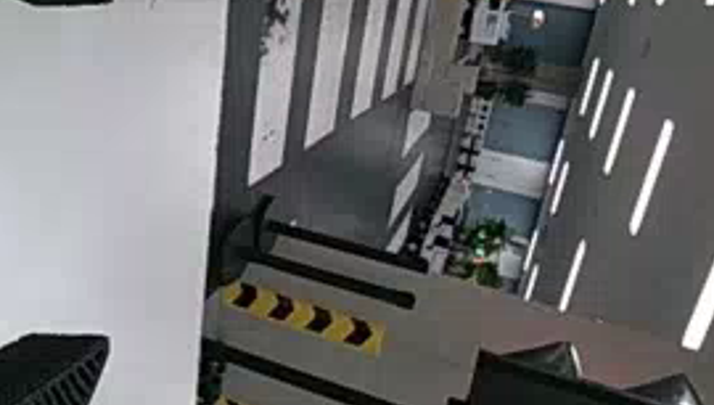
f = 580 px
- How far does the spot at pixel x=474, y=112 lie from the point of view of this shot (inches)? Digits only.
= 591.9
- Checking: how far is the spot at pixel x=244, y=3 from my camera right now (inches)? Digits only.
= 87.3
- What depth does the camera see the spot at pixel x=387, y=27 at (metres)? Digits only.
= 4.527
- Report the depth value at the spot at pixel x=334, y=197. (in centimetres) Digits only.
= 438.2
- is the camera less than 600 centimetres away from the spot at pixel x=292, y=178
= Yes
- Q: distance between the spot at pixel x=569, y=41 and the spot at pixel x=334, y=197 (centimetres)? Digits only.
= 1177.1
